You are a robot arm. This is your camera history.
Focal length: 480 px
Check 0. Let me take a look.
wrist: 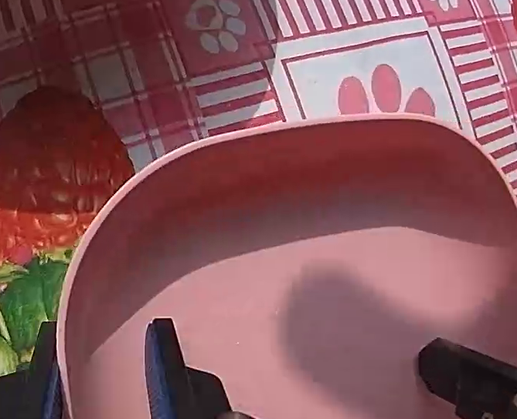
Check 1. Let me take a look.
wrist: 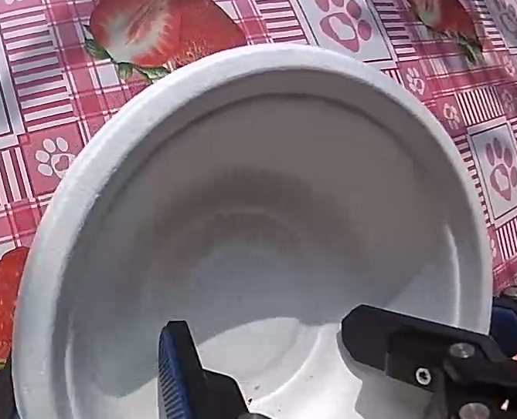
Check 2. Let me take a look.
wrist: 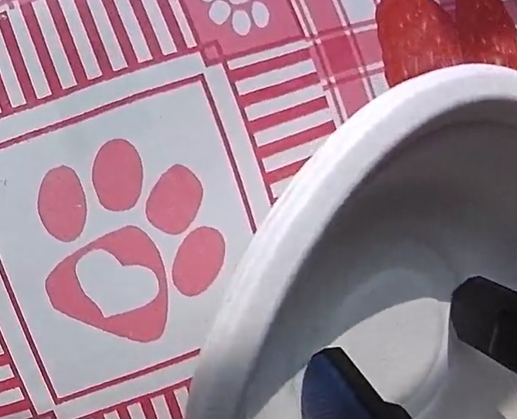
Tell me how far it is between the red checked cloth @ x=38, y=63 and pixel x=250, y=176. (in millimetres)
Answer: 62 mm
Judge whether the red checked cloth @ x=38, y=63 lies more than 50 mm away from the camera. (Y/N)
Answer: Y
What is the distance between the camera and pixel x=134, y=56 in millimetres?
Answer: 114 mm
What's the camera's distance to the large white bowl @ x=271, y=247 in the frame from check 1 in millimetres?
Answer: 158 mm
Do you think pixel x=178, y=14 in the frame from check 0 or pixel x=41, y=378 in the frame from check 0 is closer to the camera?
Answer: Pixel x=41, y=378 in the frame from check 0
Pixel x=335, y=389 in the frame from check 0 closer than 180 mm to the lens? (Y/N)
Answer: Y
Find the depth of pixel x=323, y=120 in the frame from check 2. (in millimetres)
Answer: 134 mm
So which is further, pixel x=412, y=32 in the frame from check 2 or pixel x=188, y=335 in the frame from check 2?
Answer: Pixel x=412, y=32 in the frame from check 2
